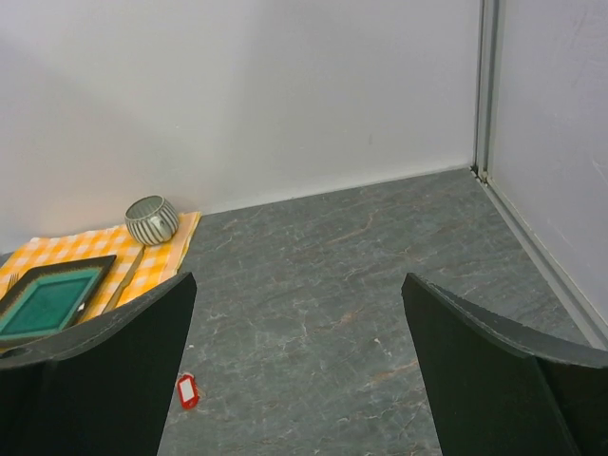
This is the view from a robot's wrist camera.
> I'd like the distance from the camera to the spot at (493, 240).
It's 56.5 cm away.
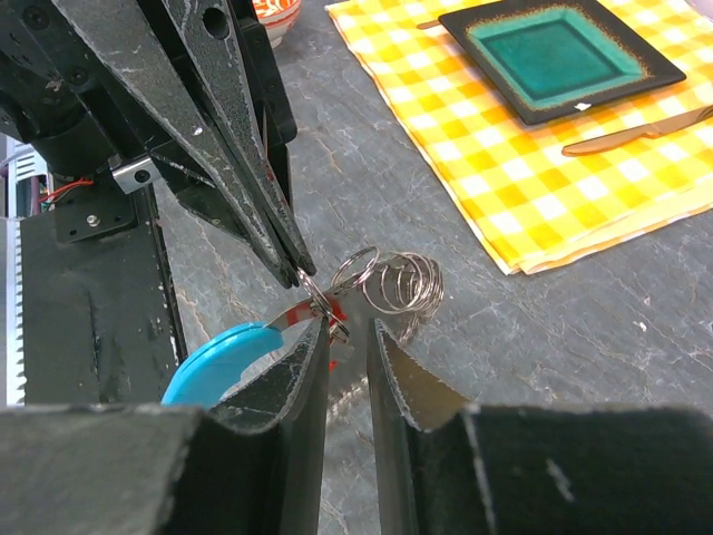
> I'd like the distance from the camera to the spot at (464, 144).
It's 45.0 cm away.
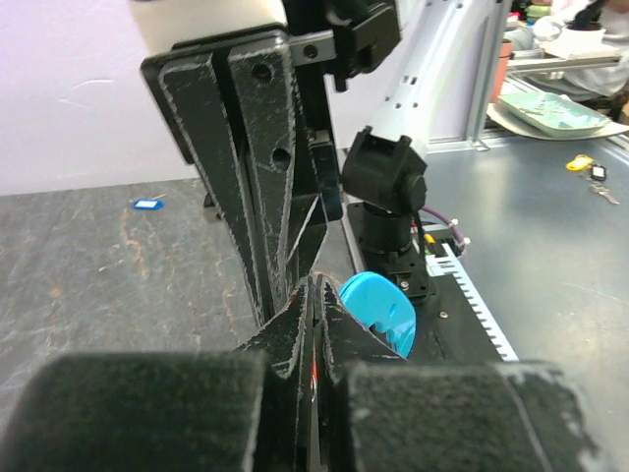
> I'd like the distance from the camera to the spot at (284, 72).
It's 13.9 cm away.
